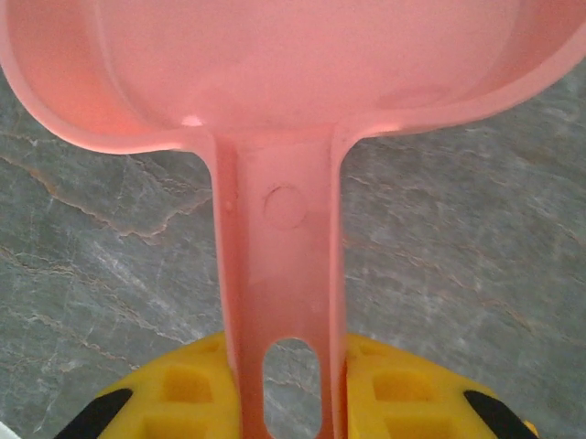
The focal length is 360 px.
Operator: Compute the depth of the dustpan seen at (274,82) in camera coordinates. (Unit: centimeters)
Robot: 11
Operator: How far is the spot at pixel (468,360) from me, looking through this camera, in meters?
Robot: 0.19
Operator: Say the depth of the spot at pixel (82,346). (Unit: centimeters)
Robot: 19
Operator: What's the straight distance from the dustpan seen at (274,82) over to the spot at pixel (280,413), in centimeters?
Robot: 17
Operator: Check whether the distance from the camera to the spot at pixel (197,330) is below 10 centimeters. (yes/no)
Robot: No.
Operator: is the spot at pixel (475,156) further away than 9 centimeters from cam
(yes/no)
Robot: Yes.
